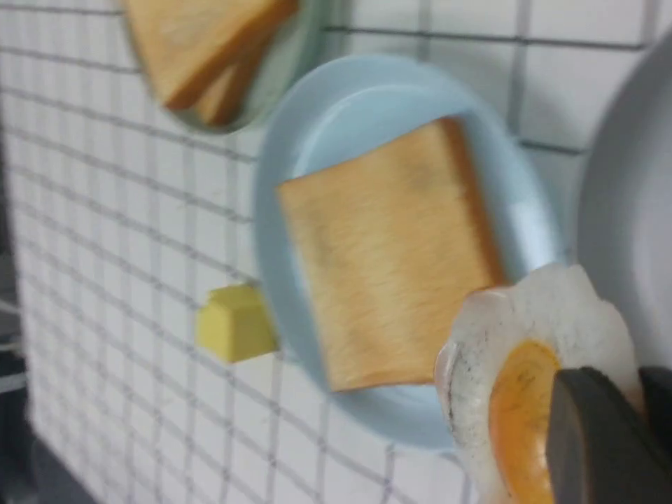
Find which of the point at <232, 93> and the toast at pixel <386, 252> lies farther from the camera.
point at <232, 93>
Find which of the point at <596, 61> and the point at <339, 158> lies farther from the camera.
point at <339, 158>
Find which of the point at <179, 284> and the plate at pixel <351, 106> lies farther from the camera.
point at <179, 284>
Find which of the point at <390, 227> and the point at <583, 369> lies farther from the camera.
point at <390, 227>
Camera distance of the point at <520, 366>? Give it in mm.
145
I'd like to know the distance between the point at <596, 61> and the toast at pixel <386, 252>. Give it in mm.
116
